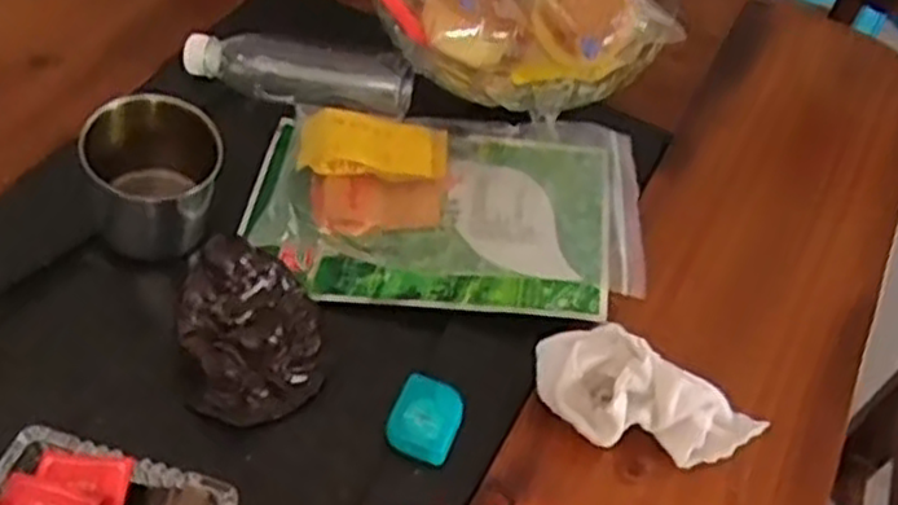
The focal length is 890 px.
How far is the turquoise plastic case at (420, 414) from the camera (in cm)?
54.4
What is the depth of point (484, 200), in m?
0.627
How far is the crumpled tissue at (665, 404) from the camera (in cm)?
54.1
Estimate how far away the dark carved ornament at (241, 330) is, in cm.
53.8
